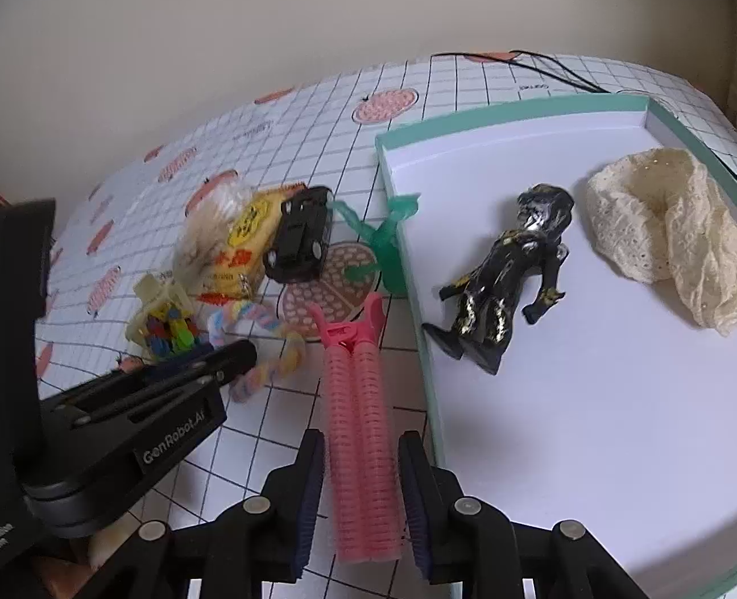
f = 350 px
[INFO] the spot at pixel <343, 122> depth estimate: 31.5 cm
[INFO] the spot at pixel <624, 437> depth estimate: 11.2 cm
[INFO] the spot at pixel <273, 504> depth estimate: 7.0 cm
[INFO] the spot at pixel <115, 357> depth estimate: 26.1 cm
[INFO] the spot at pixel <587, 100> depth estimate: 19.4 cm
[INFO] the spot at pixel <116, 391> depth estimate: 14.6 cm
